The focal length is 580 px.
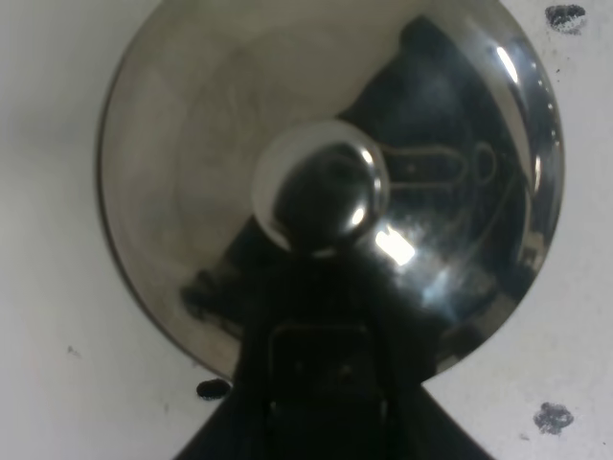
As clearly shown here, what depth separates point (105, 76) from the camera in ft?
0.67

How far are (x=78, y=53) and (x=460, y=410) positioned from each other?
0.18 metres

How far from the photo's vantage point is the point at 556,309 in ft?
0.62

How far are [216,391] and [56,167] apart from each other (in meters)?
0.10

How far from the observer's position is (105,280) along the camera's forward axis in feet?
0.69

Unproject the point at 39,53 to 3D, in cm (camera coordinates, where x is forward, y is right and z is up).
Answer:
(20.8, -9.4, 6.2)

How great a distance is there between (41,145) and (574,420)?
204 millimetres

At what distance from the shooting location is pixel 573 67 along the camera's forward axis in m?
0.18

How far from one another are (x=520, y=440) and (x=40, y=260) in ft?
0.58

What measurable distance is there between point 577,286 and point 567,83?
6.3 cm

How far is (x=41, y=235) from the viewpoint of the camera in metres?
0.21

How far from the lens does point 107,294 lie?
211 millimetres

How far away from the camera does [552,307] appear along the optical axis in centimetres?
18.8

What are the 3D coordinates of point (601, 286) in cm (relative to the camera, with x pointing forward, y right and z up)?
(18.5, 9.3, -1.8)

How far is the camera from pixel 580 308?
0.19m

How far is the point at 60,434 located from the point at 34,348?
3.4cm

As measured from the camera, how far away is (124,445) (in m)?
0.21

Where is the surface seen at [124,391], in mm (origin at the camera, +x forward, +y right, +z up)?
(213, -66, -59)
